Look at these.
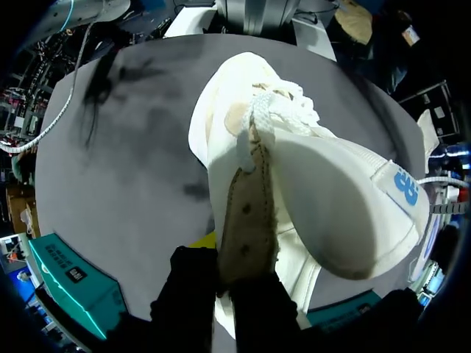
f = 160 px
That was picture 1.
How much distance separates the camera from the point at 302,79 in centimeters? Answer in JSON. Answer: {"estimate_cm": 23.7}
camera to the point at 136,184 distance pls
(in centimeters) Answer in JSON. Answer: {"estimate_cm": 24.2}
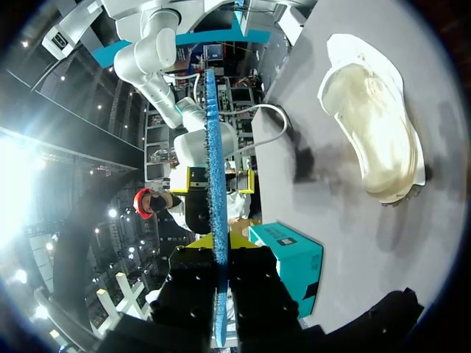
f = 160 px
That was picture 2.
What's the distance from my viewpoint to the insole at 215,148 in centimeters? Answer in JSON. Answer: {"estimate_cm": 7.9}
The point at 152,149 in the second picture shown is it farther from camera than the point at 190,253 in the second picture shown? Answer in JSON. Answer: {"estimate": true}
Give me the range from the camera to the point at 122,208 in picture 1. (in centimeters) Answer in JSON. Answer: {"estimate_cm": 24.2}
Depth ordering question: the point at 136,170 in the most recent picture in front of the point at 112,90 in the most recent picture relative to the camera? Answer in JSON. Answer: {"estimate": false}
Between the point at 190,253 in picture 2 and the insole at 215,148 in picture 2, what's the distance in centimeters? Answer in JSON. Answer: {"estimate_cm": 6.0}
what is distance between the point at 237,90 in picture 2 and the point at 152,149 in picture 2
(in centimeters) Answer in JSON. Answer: {"estimate_cm": 178.5}
